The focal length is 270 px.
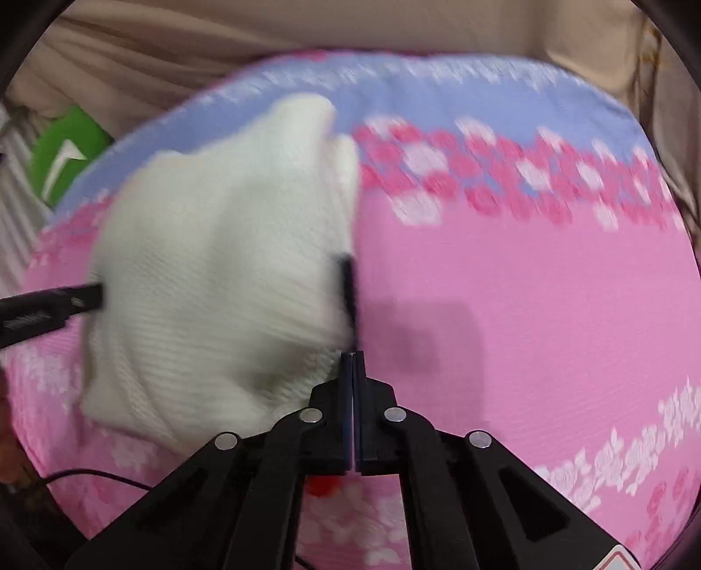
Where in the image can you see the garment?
[218, 262]

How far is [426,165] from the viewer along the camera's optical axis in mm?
211

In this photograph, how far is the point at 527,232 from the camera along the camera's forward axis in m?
0.17

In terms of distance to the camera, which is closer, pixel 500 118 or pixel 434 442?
pixel 434 442

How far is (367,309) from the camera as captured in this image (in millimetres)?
174

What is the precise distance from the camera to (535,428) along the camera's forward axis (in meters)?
0.13

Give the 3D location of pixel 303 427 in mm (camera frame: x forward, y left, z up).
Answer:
(75, 14, -40)

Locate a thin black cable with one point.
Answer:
(87, 471)

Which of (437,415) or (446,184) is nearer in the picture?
(437,415)

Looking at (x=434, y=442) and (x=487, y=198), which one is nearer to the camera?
(x=434, y=442)

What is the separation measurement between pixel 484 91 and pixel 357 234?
0.882 ft

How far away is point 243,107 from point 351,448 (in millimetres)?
401

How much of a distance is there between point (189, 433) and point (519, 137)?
1.202 ft

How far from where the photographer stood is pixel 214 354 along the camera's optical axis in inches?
4.50

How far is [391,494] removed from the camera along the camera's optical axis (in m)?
0.13

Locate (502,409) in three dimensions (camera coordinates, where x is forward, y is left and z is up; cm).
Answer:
(13.7, -9.3, -7.0)

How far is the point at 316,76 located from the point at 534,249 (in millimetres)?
329

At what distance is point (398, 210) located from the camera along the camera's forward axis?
0.647ft

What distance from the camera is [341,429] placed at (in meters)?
0.08
